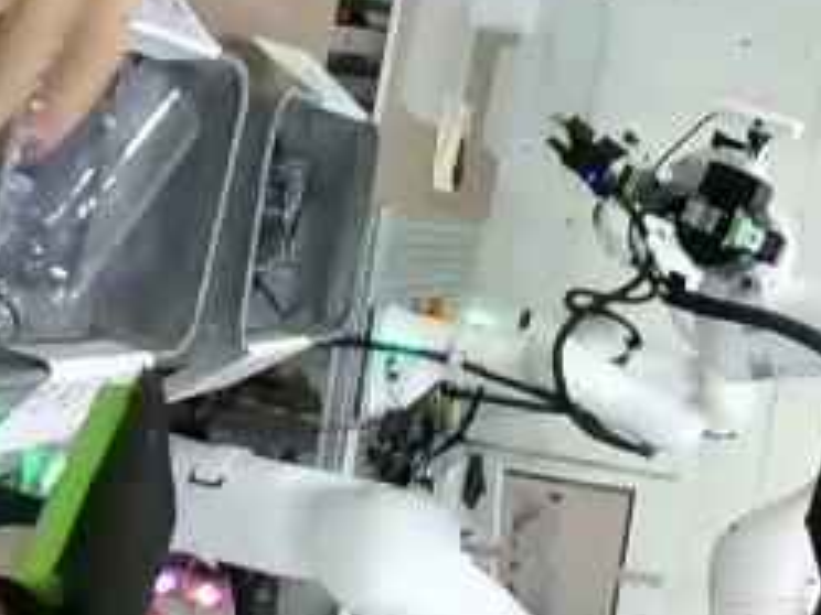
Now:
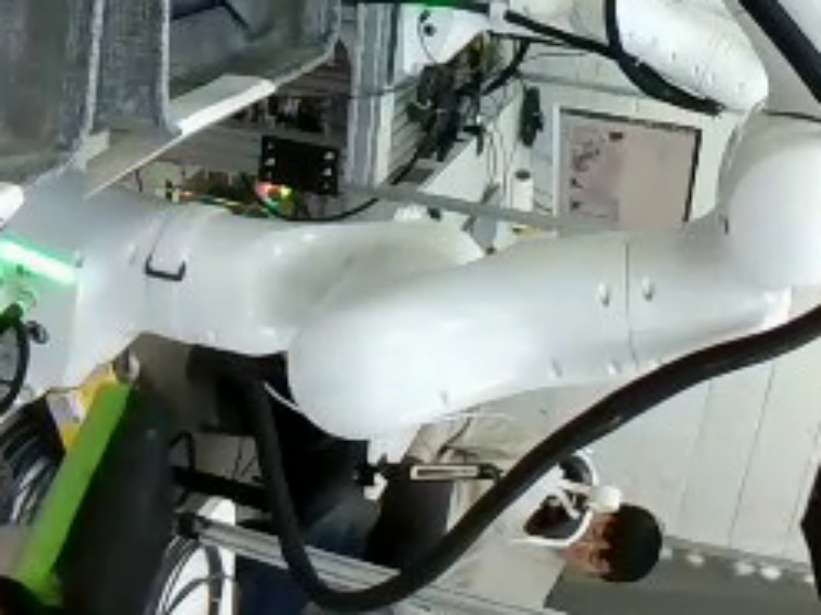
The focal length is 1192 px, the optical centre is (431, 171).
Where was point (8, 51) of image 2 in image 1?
[135, 268]
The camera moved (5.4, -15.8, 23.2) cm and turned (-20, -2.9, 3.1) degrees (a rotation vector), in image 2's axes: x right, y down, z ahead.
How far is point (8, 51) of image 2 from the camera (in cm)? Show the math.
Same point in image 1: (135, 268)
Lens distortion: too large to triangulate
Estimated depth ~ 62.6 cm
